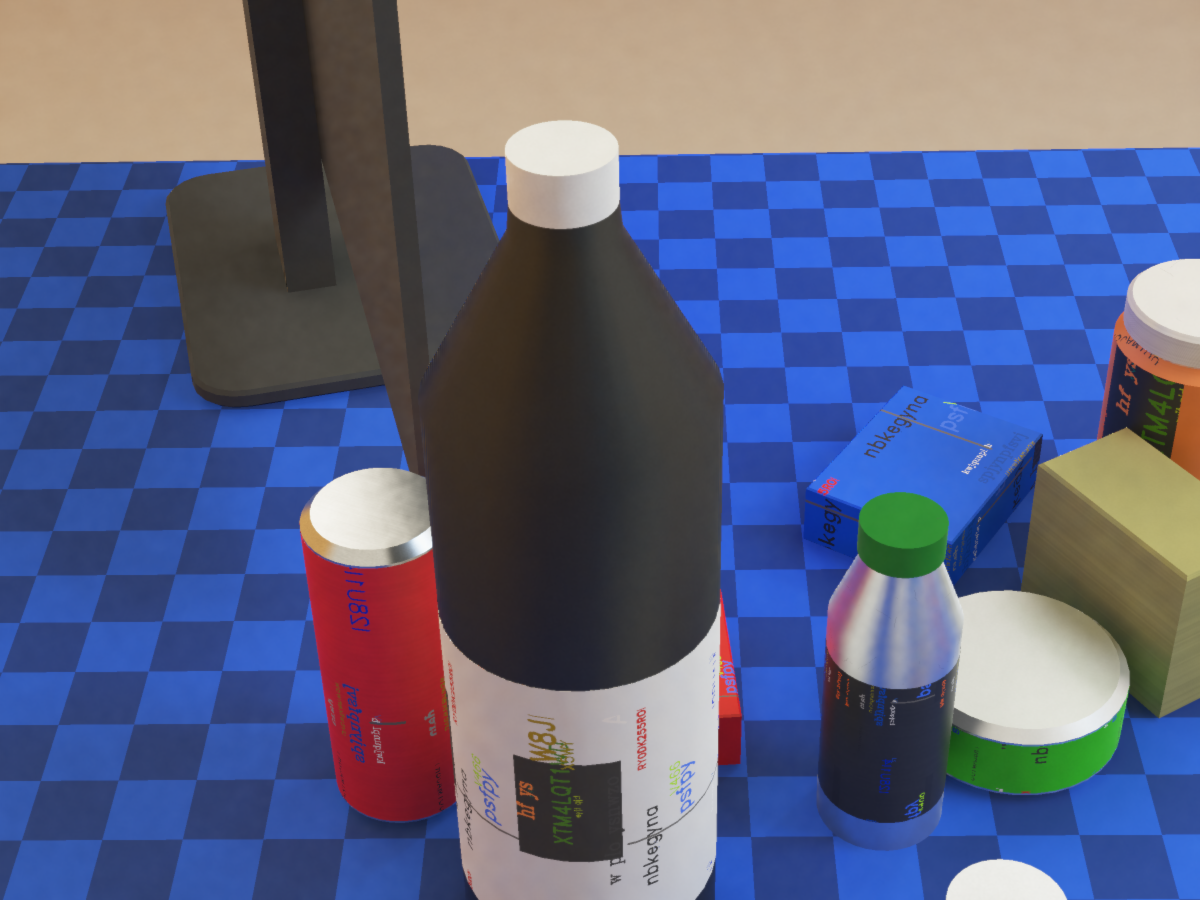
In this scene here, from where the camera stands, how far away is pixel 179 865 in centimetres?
74.6

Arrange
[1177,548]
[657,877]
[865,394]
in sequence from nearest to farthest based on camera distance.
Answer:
[657,877] → [1177,548] → [865,394]

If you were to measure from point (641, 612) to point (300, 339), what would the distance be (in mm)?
463

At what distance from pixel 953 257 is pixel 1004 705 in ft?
1.224

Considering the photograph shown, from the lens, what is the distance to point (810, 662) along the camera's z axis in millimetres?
824

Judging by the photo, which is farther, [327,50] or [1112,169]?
[1112,169]

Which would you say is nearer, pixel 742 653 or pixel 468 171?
pixel 742 653

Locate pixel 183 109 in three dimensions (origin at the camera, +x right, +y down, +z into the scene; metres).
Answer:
(-0.616, -0.503, 2.988)

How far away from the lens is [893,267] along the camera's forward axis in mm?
1061

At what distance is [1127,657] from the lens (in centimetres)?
79.7

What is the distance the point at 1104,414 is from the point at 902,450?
9.0 centimetres

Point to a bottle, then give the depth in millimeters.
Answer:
[890, 678], 691 millimeters

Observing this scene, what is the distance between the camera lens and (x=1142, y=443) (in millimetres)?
815

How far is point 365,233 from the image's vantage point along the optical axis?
830mm

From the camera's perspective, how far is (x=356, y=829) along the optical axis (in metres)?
0.758

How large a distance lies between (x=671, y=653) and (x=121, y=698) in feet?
1.016

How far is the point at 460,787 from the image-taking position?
2.149ft

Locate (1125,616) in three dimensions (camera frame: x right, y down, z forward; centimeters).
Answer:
(20.5, 6.5, 79.0)
